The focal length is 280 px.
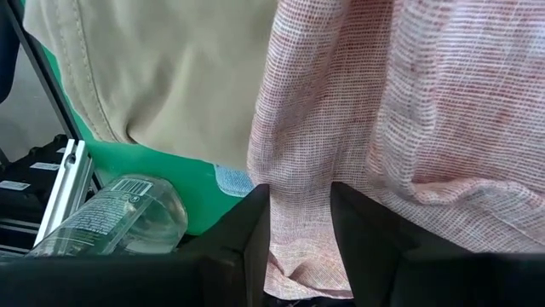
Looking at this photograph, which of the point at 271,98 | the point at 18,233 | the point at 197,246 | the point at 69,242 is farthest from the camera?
the point at 18,233

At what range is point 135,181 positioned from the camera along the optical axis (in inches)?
9.70

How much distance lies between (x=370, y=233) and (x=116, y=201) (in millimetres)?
212

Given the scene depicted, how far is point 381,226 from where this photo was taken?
71 mm

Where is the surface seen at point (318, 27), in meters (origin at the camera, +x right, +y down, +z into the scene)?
(0.012, -0.033, 0.072)

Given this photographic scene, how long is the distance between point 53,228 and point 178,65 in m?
0.219

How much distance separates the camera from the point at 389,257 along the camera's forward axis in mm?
65

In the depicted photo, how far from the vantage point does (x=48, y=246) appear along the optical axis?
0.187 m

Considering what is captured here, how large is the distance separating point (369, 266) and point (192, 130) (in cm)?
8.4

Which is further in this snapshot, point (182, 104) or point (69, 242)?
point (69, 242)

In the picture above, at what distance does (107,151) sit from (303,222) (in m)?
0.207

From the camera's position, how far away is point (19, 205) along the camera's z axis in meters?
0.323

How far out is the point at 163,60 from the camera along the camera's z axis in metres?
0.109

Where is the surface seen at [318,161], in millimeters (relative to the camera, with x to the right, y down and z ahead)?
(17, 3, 105)

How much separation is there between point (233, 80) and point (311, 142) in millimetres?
39

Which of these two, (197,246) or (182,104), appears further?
(182,104)

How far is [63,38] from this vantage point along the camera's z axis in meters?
0.097

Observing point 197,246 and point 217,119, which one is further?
point 217,119

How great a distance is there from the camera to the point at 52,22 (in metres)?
0.095

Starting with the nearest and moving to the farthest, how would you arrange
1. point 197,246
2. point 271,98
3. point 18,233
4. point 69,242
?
1. point 197,246
2. point 271,98
3. point 69,242
4. point 18,233

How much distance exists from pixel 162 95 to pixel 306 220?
0.081 meters

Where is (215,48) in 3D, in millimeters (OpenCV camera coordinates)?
(-22, -41, 106)

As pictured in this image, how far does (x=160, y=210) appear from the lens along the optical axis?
0.801 ft
